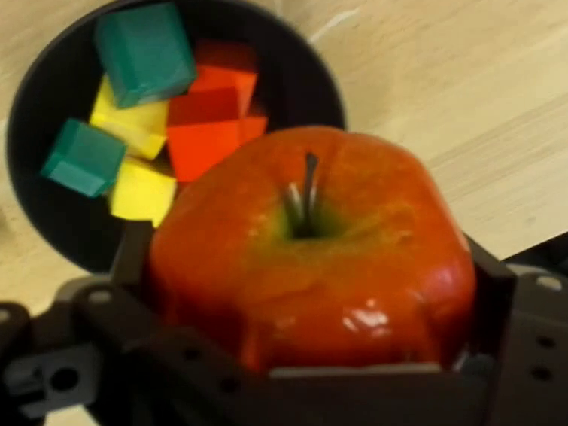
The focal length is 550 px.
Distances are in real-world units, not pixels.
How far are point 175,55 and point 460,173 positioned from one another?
0.22m

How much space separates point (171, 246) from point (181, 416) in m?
0.05

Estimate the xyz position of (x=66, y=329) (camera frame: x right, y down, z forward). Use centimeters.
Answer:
(-4.3, 2.3, 10.4)

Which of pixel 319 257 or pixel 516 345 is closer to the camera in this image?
pixel 516 345

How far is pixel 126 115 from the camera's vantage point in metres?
0.28

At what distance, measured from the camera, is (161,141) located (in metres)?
0.29

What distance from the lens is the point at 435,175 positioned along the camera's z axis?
0.39 m

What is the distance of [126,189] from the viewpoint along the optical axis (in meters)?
0.30

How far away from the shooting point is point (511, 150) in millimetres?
390

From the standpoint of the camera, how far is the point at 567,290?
0.393 feet

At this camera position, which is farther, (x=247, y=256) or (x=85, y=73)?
(x=85, y=73)

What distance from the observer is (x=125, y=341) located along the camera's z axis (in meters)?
0.09

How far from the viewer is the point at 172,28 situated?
0.26m

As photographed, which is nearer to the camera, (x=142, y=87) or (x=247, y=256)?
(x=247, y=256)

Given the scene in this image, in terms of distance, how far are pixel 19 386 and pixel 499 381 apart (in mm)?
80

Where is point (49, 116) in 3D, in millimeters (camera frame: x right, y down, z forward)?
(-125, -52, 282)

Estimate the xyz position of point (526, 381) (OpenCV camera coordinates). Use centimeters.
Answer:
(3.5, 2.5, 8.5)

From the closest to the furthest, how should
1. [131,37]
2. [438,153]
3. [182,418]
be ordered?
[182,418], [131,37], [438,153]

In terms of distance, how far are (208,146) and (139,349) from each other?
198 millimetres

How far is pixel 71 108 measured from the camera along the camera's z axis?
0.964 feet

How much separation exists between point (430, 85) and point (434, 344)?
264 mm

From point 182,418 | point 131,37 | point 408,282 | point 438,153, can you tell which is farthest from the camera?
point 438,153
